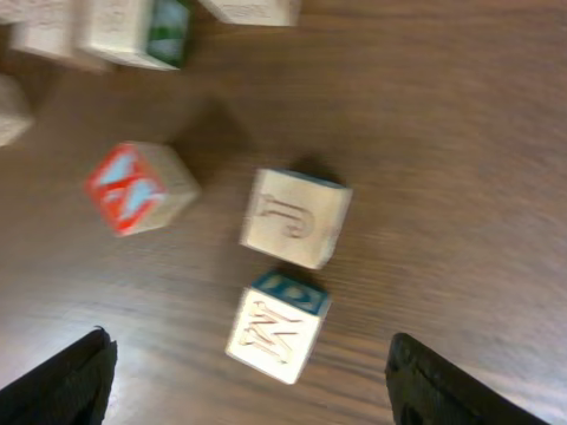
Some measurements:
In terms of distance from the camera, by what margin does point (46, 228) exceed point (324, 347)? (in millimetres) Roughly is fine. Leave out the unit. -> 38
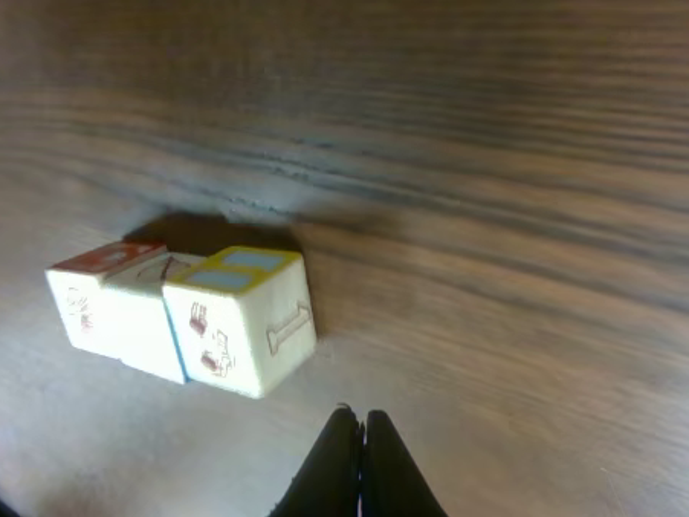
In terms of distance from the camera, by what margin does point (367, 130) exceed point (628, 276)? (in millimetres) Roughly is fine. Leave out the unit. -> 21
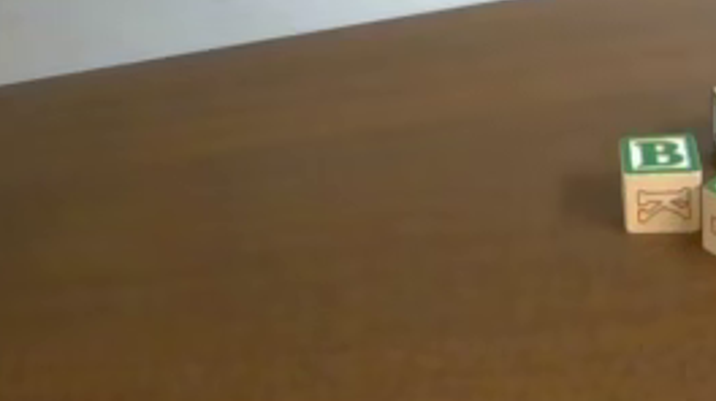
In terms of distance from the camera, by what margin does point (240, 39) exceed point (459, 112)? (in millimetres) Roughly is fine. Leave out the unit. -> 135
